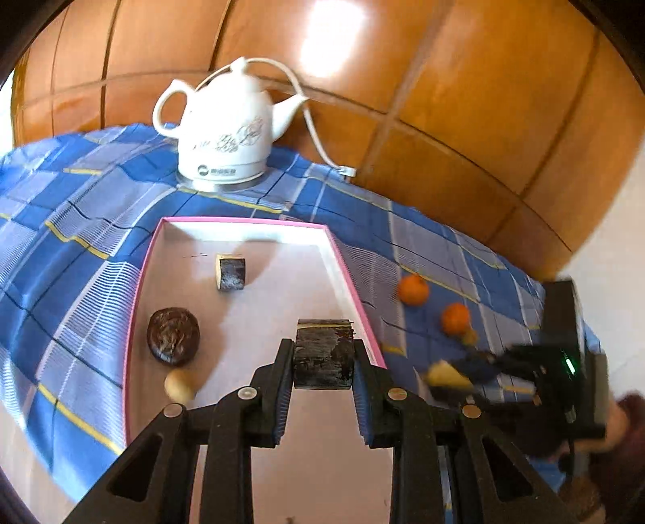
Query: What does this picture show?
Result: A black gripper holds a dark chunk over a pale tray on a blue checked cloth, with a white kettle, small orange fruits and a second black device nearby, in front of curved wooden panelling.
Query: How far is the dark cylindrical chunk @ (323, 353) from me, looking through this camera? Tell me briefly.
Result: Depth: 10.3 cm.
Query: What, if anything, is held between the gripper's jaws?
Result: A dark, blackish block-like chunk
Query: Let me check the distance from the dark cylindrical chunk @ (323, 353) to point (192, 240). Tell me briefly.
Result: Roughly 21.2 cm.
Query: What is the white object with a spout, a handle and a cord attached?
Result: It is an electric kettle or teapot.
